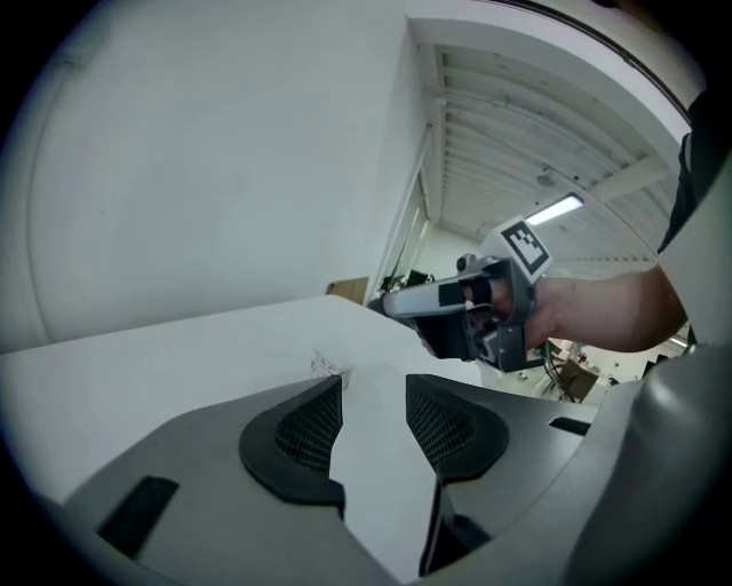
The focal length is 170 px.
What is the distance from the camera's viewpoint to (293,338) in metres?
0.372

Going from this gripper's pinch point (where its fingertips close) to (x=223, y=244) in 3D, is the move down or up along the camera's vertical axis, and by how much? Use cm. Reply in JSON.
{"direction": "up", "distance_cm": 18.2}

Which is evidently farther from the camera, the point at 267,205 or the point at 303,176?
the point at 303,176

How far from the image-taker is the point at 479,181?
7.236 ft

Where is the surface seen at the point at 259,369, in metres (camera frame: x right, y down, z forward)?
(-0.195, 0.135, 0.260)

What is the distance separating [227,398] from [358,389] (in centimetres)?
22.0

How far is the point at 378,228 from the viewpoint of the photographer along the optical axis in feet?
4.351

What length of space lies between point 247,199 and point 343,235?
56.7cm

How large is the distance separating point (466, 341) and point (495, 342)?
4.4 cm

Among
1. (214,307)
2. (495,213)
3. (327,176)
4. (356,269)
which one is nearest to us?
(214,307)

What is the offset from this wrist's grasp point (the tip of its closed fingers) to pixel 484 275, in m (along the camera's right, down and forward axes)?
(0.097, -0.069, 0.030)

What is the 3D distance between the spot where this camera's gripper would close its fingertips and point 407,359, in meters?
0.360

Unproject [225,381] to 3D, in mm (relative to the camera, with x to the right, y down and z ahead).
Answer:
(-227, 141, 209)

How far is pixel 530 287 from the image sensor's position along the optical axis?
0.401ft

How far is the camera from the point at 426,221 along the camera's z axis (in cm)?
461.8

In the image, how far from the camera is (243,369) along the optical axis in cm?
24.5

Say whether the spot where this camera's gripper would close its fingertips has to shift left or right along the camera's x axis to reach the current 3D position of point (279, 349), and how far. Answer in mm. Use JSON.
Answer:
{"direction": "left", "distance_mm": 193}

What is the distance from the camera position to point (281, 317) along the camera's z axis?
42.8 centimetres

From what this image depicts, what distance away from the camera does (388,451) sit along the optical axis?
0.196 m

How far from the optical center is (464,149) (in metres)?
1.653

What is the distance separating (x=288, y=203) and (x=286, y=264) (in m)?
0.228

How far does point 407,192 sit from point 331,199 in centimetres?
116.9

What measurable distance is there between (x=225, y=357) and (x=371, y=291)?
5.076ft

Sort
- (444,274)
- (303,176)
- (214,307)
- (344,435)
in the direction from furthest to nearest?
(444,274) → (303,176) → (214,307) → (344,435)

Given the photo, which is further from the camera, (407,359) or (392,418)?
(407,359)

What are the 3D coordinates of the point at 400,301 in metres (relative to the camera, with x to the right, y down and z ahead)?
(0.029, 0.008, 0.156)
